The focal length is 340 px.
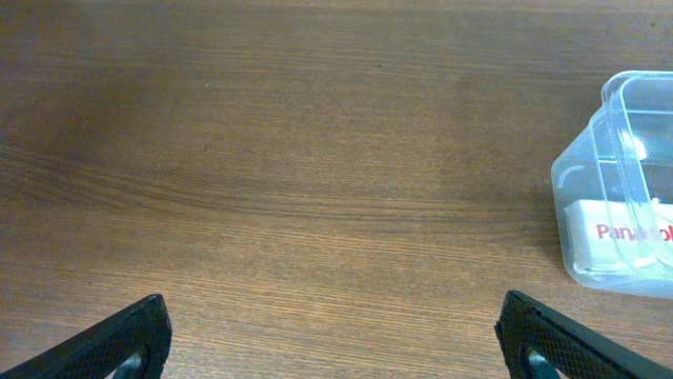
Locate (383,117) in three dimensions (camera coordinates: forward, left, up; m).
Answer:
(0.347, -0.047, 0.074)

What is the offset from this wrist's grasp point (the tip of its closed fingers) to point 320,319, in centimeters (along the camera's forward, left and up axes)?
(17.4, 1.2, -6.8)

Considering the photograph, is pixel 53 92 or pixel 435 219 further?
pixel 53 92

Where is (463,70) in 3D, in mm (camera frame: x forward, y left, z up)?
(366, -136, 130)

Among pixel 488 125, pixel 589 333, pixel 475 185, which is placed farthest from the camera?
pixel 488 125

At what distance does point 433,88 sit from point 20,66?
1.630ft

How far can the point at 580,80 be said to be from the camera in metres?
0.351

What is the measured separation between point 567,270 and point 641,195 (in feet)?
0.334

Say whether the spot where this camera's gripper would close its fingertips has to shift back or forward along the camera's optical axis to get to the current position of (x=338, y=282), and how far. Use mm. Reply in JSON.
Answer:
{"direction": "forward", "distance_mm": 185}

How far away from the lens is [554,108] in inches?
13.29

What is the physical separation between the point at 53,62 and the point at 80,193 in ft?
0.671

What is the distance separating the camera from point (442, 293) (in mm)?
271

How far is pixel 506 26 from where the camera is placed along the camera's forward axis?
0.390 meters

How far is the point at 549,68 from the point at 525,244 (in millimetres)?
203

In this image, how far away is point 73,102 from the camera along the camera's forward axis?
0.386 meters

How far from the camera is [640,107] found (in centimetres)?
23.9

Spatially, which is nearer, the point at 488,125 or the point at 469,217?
the point at 469,217

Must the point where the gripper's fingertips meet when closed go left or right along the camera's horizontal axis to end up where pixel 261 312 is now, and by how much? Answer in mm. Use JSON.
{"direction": "left", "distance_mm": 60}

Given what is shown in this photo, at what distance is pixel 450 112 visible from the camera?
344 mm

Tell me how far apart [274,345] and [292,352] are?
0.015 metres

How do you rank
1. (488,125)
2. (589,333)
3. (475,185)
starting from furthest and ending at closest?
1. (488,125)
2. (475,185)
3. (589,333)

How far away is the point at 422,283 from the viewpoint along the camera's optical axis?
0.904 feet

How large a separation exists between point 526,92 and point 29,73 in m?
0.573

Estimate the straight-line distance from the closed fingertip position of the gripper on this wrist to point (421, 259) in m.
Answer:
0.203

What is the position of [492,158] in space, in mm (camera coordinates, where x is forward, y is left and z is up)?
(319, -146, 30)

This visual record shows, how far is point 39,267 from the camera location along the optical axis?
0.304 meters

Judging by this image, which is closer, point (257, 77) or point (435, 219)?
point (435, 219)
